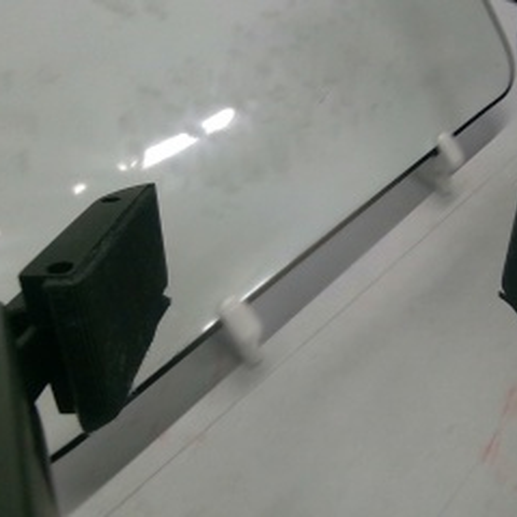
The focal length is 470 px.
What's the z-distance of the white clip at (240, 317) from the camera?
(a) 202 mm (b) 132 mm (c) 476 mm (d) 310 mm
a
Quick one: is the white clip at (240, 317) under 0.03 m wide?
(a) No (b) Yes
b
